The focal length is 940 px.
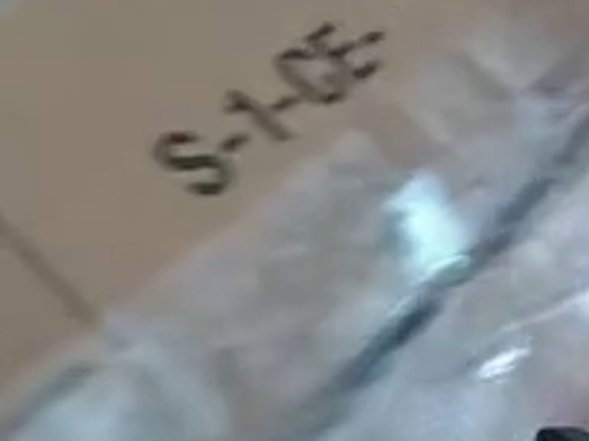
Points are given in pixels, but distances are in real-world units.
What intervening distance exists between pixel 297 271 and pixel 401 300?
1.5 centimetres

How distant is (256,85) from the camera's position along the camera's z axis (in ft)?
0.50

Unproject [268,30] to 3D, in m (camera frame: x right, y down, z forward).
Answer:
(-0.005, -0.031, 0.159)

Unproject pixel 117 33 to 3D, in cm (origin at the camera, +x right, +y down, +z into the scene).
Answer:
(-2.8, -3.0, 14.9)

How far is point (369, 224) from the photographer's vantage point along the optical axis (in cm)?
14.1

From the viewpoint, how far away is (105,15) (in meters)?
0.15

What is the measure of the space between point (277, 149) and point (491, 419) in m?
0.05

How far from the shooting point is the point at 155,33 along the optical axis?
0.497 ft

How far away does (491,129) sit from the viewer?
0.520 ft

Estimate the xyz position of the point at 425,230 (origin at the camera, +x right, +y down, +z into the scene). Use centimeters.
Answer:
(1.8, 0.2, 14.3)

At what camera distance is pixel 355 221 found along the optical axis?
14.1cm

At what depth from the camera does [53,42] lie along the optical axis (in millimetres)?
144

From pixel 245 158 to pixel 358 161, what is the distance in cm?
1.7

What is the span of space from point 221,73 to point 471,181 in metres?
0.04

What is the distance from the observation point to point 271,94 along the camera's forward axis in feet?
0.49

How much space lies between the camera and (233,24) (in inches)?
6.21
